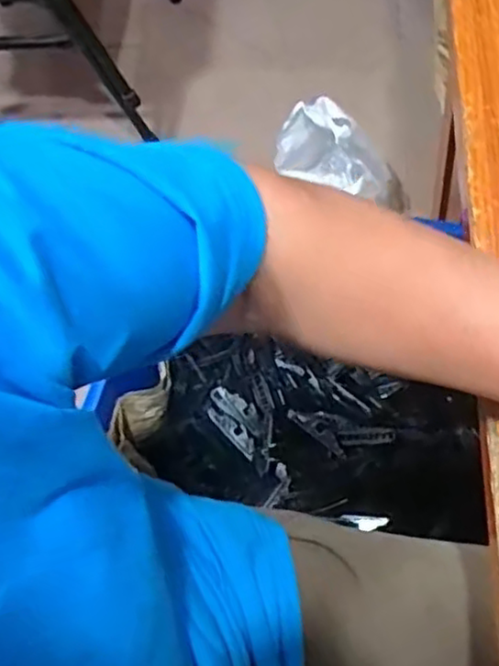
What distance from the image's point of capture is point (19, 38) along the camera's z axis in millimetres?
1158

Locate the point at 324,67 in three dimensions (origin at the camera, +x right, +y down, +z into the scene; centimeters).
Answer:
(16.2, -52.9, 142.3)

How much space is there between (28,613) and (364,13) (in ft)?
4.646

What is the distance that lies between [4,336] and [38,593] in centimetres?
9.9

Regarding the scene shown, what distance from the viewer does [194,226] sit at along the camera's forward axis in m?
0.274

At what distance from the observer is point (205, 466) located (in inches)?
30.77

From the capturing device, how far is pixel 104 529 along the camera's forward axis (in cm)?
27.3

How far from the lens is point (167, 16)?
1.443 m

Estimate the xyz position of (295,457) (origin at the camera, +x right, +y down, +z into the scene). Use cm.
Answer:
(5.6, 14.4, 76.9)

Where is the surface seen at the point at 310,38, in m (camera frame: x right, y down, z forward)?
(0.136, -0.590, 1.442)

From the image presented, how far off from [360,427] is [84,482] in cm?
56.9

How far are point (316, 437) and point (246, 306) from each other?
18.40 inches

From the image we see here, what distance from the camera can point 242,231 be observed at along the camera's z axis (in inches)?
11.31

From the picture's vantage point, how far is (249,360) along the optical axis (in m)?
0.859

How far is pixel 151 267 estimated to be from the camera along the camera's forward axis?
263 millimetres

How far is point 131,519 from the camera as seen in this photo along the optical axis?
0.291 m

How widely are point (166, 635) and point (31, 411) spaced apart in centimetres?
13.9
